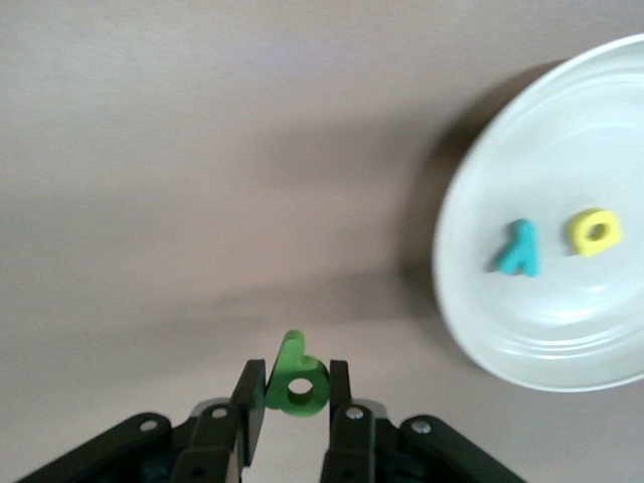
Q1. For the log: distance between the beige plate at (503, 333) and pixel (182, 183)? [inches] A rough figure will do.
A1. It's about 8 inches.

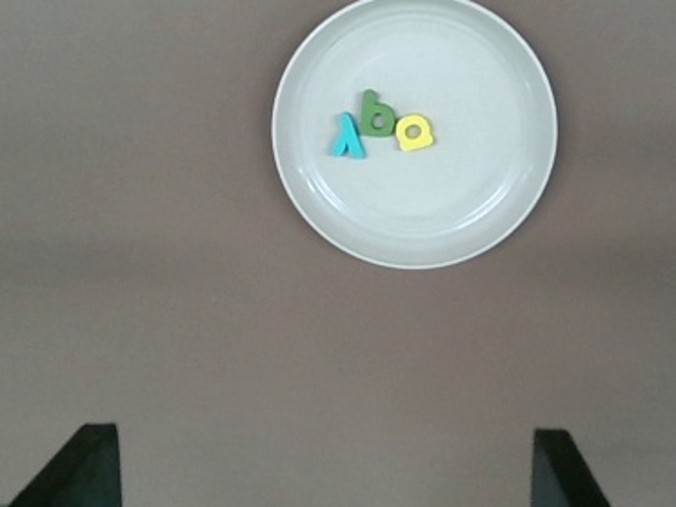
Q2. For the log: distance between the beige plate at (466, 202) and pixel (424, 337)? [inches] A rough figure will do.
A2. It's about 5 inches.

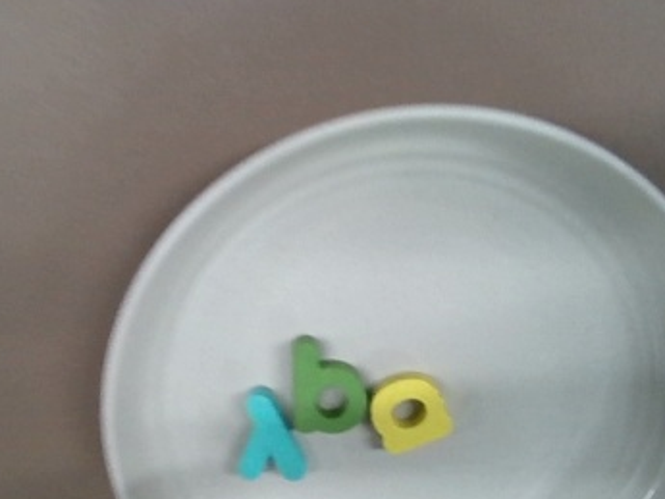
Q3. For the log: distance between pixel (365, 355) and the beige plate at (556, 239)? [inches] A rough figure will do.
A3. It's about 3 inches.

